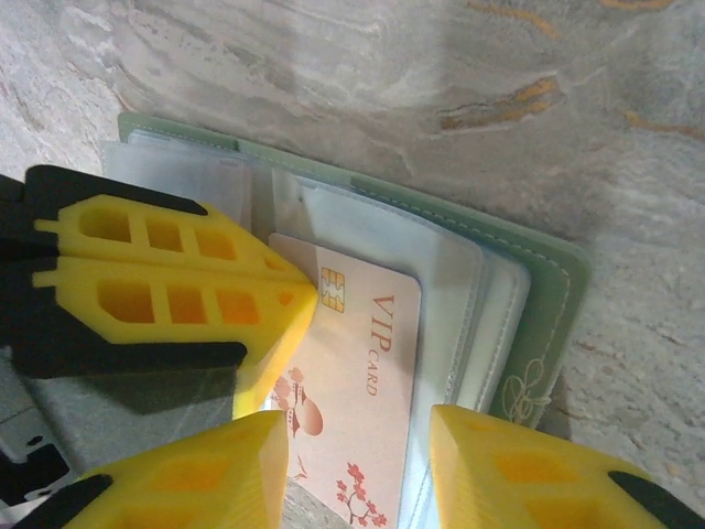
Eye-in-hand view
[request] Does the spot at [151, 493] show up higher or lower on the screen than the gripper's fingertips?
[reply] lower
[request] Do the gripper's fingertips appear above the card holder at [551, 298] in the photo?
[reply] no
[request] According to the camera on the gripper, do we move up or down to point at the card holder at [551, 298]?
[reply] up
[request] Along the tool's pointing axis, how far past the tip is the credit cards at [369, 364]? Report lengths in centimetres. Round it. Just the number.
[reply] 2
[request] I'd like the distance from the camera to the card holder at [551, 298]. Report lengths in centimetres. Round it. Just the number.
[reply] 9
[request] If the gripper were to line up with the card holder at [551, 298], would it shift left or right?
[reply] right
